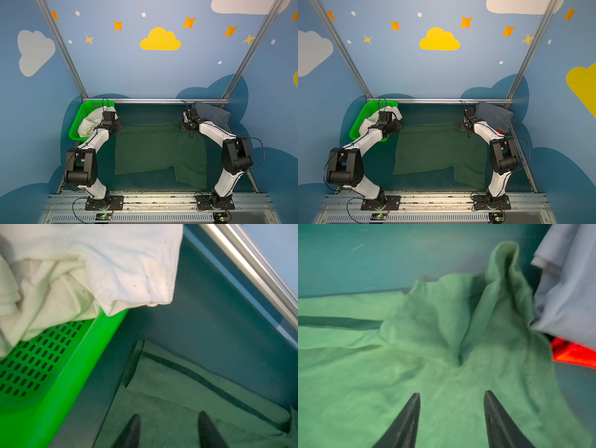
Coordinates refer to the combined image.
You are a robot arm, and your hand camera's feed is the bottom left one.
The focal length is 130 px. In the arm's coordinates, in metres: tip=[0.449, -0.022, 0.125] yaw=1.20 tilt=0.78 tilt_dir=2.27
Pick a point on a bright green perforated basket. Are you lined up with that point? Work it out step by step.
Bright green perforated basket: pixel (49, 379)
Where the gripper would land if lowered vertically: (136, 391)
Gap right in the picture ≈ -0.103 m
Gap up in the picture ≈ 0.019 m
Picture right, in the arm's axes = (cos(yaw), sin(yaw)) = (cos(1.20), sin(1.20)) = (0.362, 0.932)
Picture up, in the arm's axes = (-sin(yaw), cos(yaw)) = (-0.932, 0.362)
Move = gap right · picture right + gap up · picture up = -0.103 · (0.362, 0.932) + 0.019 · (-0.932, 0.362) = (-0.055, -0.089) m
Target = tip + move = (0.449, -0.022) + (-0.055, -0.089) = (0.394, -0.111) m
Length of the move = √((-0.055)² + (-0.089)²) = 0.105 m
Lined up (within 0.02 m)? 0.105 ≥ 0.02, so no
